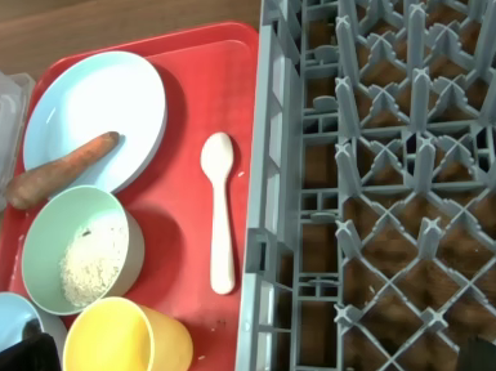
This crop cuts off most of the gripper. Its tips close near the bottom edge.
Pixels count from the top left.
- Measure the sideways offset of the pale green bowl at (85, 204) from the jaws. (in inches) Roughly is fine. Digits only. Positive means right.
= -7
- Does the TCP fall short of the pale green bowl after 7 inches along its heading?
= yes
- Vertical misalignment, gripper frame, to the red tray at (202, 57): how much and which way? (in inches) Roughly is fine. Digits only. Use signs: + is up.
= +1
